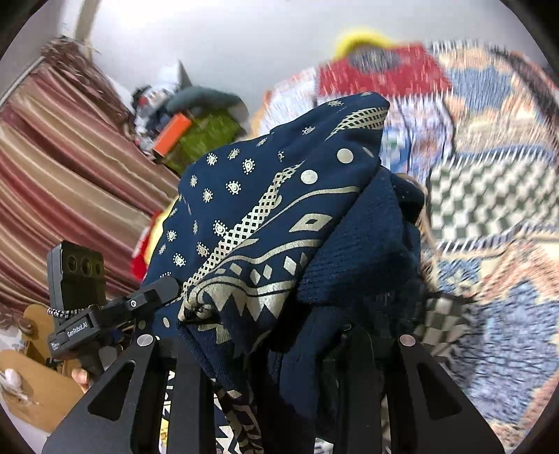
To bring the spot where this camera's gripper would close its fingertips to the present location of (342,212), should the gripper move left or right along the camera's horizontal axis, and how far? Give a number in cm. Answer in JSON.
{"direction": "right", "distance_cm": 2.5}

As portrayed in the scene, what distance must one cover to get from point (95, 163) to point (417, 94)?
1.793 m

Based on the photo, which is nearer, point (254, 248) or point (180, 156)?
point (254, 248)

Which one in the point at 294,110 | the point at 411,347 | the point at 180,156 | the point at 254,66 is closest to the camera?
the point at 411,347

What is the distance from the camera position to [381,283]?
0.071m

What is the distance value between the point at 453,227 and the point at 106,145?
183.7 centimetres

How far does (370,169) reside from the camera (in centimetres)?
7.7

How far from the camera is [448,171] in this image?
16.1 centimetres

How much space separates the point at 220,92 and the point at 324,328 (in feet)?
4.583

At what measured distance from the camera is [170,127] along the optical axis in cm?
99.6

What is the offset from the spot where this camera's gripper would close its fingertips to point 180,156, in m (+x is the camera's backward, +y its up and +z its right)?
(-1.024, 0.485, -0.554)

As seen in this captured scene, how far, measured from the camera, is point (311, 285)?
0.073 m

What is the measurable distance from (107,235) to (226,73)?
4.258ft

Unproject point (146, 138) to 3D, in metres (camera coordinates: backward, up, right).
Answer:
(-1.197, 0.637, -0.874)

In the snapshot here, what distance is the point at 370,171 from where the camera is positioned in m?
0.077

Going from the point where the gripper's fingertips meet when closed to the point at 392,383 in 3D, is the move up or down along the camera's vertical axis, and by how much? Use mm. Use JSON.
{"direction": "down", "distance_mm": 19}

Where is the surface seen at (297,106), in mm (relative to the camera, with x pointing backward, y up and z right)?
(-299, 197, 38)

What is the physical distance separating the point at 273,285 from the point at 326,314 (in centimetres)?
2.3

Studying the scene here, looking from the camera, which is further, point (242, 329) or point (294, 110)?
point (294, 110)

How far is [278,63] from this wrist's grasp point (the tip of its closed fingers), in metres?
1.161

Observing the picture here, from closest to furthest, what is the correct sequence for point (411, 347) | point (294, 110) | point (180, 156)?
point (411, 347) → point (294, 110) → point (180, 156)

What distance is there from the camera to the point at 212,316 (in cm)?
6.6

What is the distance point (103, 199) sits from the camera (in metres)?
1.185

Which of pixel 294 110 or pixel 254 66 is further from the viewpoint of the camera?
pixel 254 66

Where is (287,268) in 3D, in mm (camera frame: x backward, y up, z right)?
(-73, -13, 5)

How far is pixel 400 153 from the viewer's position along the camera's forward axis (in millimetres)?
220

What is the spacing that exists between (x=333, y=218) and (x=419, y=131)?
0.776ft
